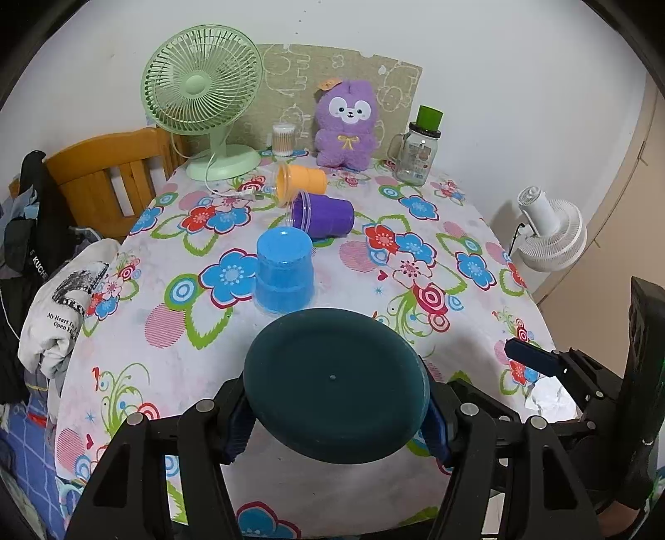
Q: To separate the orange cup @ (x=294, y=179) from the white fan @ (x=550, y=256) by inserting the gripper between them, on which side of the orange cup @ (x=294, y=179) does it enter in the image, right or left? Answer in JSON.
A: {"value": "right"}
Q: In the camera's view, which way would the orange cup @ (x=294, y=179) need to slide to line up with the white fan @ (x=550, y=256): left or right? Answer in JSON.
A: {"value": "right"}
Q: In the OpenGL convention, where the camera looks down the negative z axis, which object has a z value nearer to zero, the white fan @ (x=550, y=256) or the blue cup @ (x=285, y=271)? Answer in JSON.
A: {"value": "the blue cup"}
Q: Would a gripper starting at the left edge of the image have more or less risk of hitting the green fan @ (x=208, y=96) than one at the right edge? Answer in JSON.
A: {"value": "more"}
